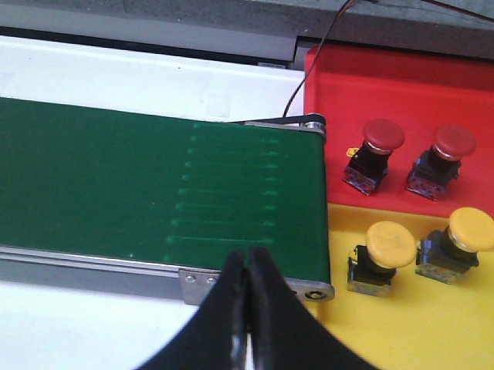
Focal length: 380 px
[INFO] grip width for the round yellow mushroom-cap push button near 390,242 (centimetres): 4
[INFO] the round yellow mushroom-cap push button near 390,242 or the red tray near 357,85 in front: round yellow mushroom-cap push button
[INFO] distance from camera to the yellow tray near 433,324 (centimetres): 33
